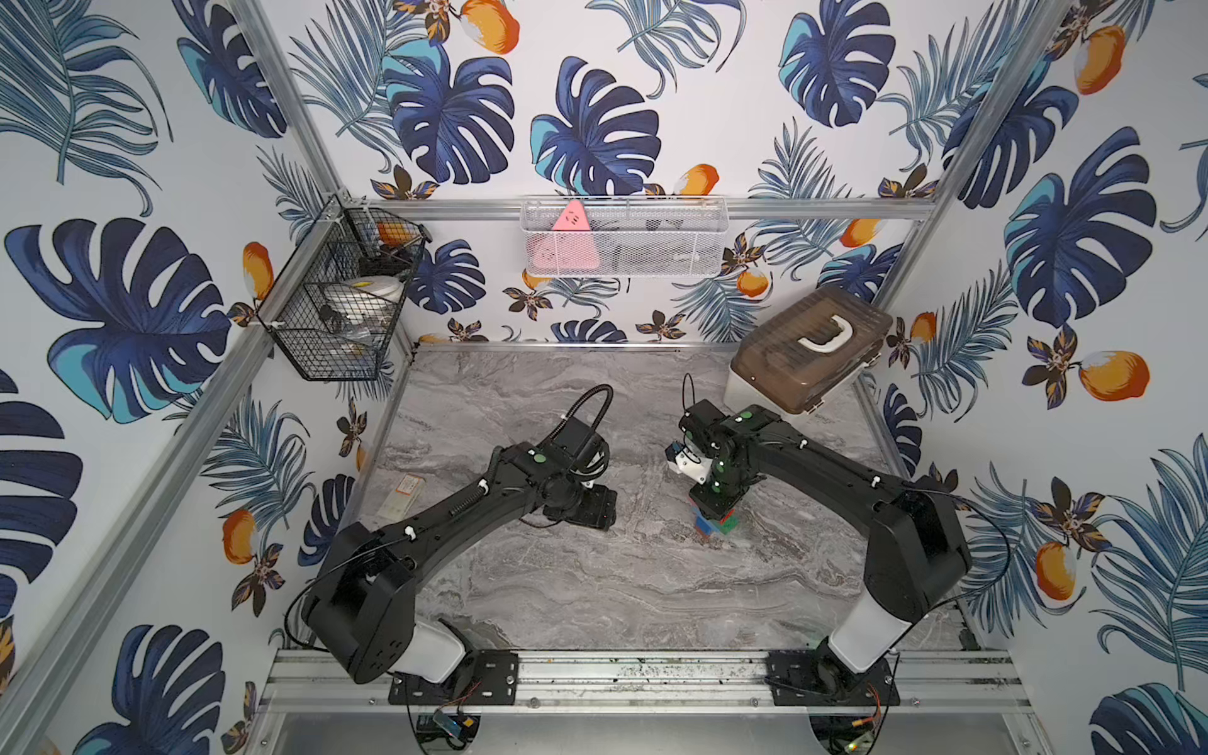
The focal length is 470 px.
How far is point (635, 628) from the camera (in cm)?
81.7
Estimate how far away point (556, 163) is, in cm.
89.9
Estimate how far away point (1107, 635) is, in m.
0.623
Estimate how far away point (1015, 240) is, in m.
0.779
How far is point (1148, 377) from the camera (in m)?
0.580
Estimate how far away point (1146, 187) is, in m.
0.587
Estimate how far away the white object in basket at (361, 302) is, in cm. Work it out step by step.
True size ≈ 11.9 cm
Edges: (326, 302), (396, 302)
Size in pixels = 396 − 326 = 70 px
Distance from the camera = focal length × true size / size in pixels = 470 × 11.9 / 70 = 79.9 cm
